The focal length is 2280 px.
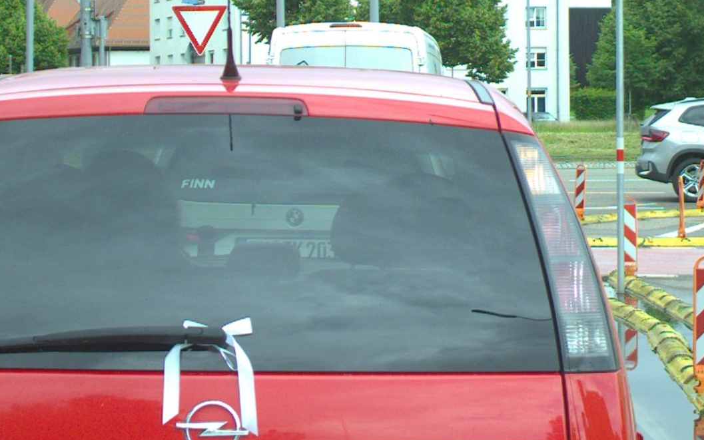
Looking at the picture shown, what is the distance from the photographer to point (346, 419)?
393 centimetres

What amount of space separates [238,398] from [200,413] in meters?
0.07

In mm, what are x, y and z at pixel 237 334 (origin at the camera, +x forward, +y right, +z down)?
(3998, -200, 198)

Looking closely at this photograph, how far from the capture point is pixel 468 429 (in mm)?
3987

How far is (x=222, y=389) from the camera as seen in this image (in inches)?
157

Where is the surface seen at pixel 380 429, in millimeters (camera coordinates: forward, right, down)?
(3960, 49, 360)

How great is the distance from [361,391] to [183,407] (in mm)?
307

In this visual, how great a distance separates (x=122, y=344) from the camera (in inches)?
159

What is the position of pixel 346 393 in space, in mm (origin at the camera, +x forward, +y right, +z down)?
(3899, -10, 294)

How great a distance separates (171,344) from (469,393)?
522 millimetres

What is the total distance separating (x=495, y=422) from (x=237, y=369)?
0.46 m

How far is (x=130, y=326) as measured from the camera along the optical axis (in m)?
3.94

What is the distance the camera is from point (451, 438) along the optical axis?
3.98 meters

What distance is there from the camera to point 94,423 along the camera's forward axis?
3.95 metres

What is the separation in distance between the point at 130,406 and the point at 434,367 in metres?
0.52

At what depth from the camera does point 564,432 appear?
158 inches

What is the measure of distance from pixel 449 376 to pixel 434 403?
6cm

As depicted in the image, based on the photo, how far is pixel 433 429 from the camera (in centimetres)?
397
